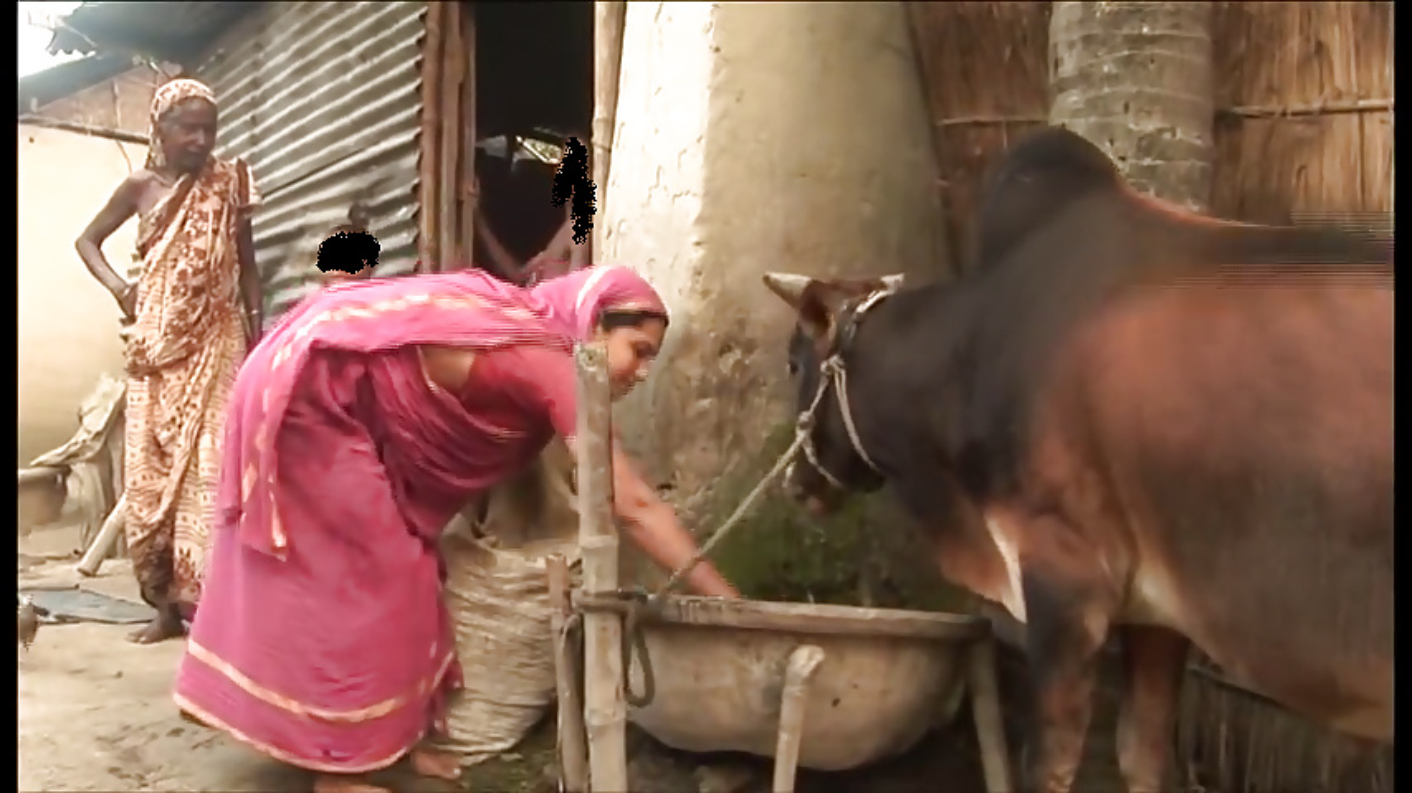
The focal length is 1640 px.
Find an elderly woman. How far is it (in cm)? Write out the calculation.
Position in the image: (179, 337)
Edges: (159, 640), (189, 80)
Apparent size = √((189 − 159)² + (640 − 80)²) = 561 px
Actual size ≈ 131.7 cm
Distance = focal length × actual size ÷ apparent size = 1640 × 131.7 ÷ 561 = 385.0 cm
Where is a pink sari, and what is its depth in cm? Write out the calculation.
Position in the image: (367, 501)
Edges: (243, 739), (486, 278)
Apparent size = √((486 − 243)² + (739 − 278)²) = 521 px
Actual size ≈ 115.3 cm
Distance = focal length × actual size ÷ apparent size = 1640 × 115.3 ÷ 521 = 362.9 cm
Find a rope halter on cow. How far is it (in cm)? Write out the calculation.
Position in the image: (796, 448)
Edges: (624, 673), (898, 283)
Apparent size = √((898 − 624)² + (673 − 283)²) = 477 px
Actual size ≈ 110.8 cm
Distance = focal length × actual size ÷ apparent size = 1640 × 110.8 ÷ 477 = 380.9 cm
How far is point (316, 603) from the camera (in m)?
3.681
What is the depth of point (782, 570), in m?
3.816
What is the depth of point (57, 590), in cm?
395.3
